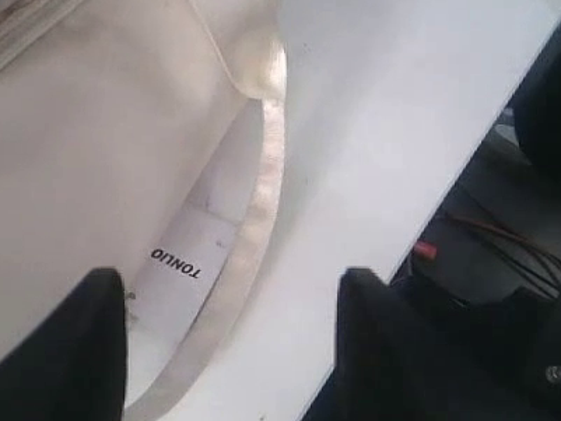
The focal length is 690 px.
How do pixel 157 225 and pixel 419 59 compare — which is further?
pixel 419 59

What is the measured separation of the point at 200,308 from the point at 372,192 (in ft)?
0.385

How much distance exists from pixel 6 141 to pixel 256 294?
0.167 m

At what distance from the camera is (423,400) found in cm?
8.1

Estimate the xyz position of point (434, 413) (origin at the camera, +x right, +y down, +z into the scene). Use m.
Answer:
(0.016, 0.021, 0.079)

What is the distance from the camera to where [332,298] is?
0.367 m

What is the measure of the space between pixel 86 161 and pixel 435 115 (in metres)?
0.237

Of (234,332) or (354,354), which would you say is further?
(234,332)

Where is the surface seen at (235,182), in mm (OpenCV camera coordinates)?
(-25, -15, 380)

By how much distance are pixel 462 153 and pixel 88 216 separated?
0.237 meters

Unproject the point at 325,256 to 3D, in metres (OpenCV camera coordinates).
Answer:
(0.023, 0.024, 0.374)

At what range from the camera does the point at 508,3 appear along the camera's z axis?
0.471m

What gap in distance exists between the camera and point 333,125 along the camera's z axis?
0.405m

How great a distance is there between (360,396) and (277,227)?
0.880 ft

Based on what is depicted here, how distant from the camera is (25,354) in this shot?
0.288 feet

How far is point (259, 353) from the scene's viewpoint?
35.1 centimetres

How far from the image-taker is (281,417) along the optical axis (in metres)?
0.344

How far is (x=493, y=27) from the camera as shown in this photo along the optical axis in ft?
1.511

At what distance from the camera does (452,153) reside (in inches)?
16.33

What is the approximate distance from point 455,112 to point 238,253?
0.165 m

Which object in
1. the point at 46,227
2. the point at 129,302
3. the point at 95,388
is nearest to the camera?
the point at 95,388

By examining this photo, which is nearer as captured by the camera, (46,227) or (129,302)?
(46,227)

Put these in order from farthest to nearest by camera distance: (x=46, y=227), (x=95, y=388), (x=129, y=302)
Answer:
(x=129, y=302)
(x=46, y=227)
(x=95, y=388)
